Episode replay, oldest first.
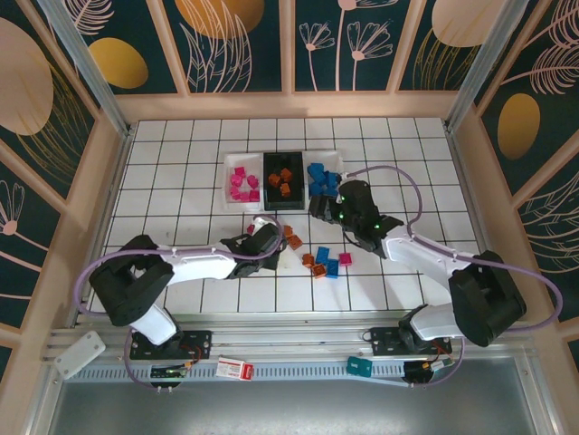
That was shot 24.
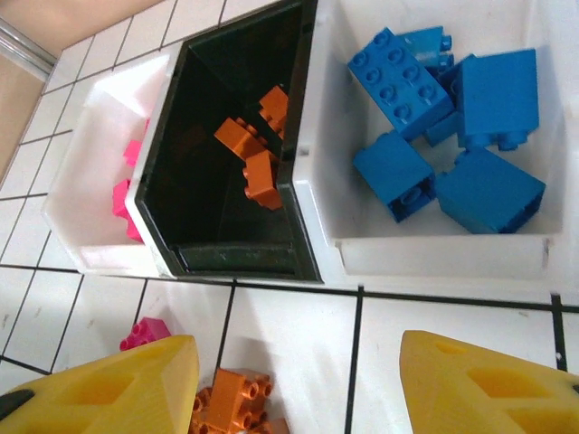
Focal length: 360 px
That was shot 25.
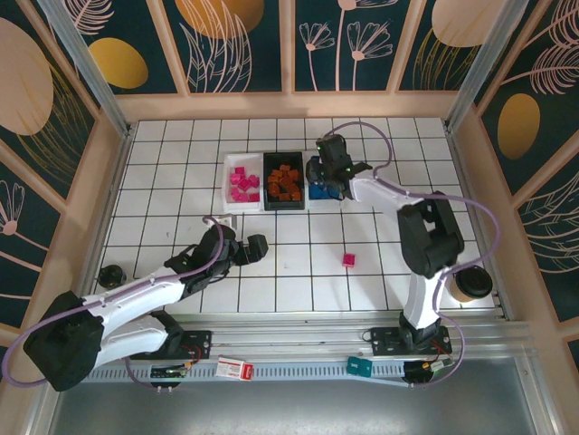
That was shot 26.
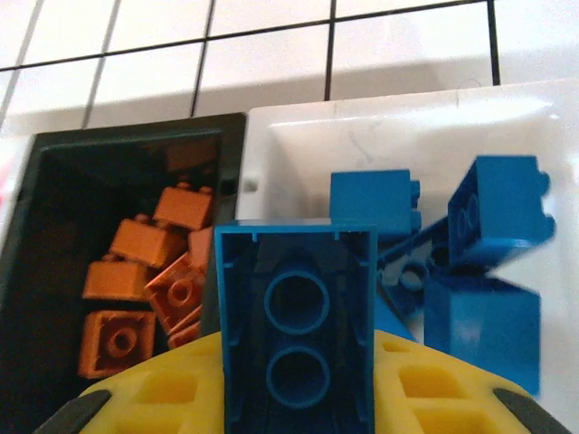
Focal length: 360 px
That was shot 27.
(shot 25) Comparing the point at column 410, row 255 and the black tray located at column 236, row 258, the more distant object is the black tray located at column 236, row 258.
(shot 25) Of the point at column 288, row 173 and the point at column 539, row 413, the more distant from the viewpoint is the point at column 288, row 173.
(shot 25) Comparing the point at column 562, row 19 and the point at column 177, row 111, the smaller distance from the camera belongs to the point at column 562, row 19.
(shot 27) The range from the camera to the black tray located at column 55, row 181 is seven inches.
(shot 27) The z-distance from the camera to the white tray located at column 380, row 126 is five inches.
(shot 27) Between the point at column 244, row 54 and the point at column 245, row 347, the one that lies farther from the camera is the point at column 244, row 54.
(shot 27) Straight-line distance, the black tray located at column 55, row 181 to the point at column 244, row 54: six inches.
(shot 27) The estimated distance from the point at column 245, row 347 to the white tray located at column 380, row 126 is four inches.
